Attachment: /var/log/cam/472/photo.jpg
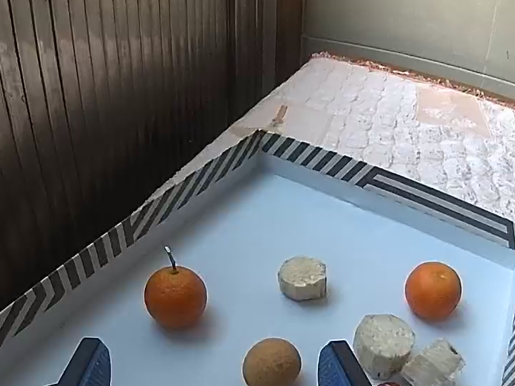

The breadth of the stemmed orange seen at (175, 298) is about 3.5 centimeters.
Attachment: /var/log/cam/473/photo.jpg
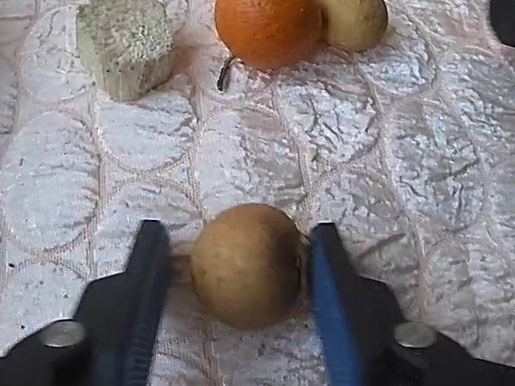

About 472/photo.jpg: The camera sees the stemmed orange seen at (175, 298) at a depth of 21.6 centimeters.
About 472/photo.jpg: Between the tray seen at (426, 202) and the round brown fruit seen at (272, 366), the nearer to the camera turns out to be the round brown fruit.
